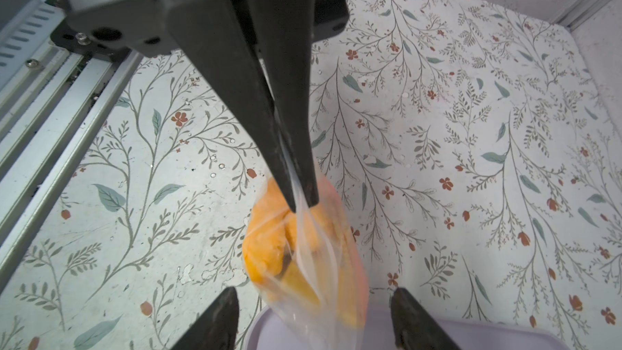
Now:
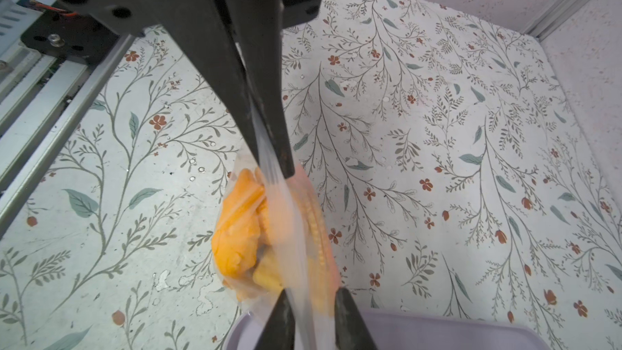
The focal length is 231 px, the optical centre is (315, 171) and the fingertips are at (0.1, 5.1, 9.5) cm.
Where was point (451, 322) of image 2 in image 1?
[472, 325]
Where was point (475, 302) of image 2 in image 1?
[495, 305]
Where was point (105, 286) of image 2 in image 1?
[134, 278]
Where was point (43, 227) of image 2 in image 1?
[76, 220]
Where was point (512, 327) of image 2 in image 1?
[535, 332]
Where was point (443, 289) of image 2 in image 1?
[462, 290]
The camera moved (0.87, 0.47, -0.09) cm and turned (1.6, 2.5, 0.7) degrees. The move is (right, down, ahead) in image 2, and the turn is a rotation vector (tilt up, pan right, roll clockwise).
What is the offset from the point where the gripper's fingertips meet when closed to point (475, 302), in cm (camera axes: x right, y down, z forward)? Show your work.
Match in image 1: (495, 305)
Lens distortion: small
Without the rotation = (495, 305) rotated by (-1.6, -2.5, -0.7) degrees = (484, 307)
Shift in x = 484 − 475 = 9 px, too small to triangulate
Depth ≈ 24.0 cm
Right of the camera ≈ 16.7 cm
Down from the camera ≈ 12.8 cm
From the fingertips = (right, down, depth) − fingertips = (16.7, 12.8, 24.0) − (0.1, 5.1, 9.5) = (16.6, 7.7, 14.5) cm
Between the fingers? no
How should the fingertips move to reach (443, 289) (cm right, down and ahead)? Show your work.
Match in image 1: (462, 290)
Lens distortion: small, but non-square pixels can throw off triangulation
Depth ≈ 23.8 cm
Right of the camera ≈ 13.3 cm
Down from the camera ≈ 11.4 cm
From the fingertips = (right, down, depth) − fingertips = (13.3, 11.4, 23.8) − (0.1, 5.1, 9.5) = (13.2, 6.3, 14.3) cm
Between the fingers? no
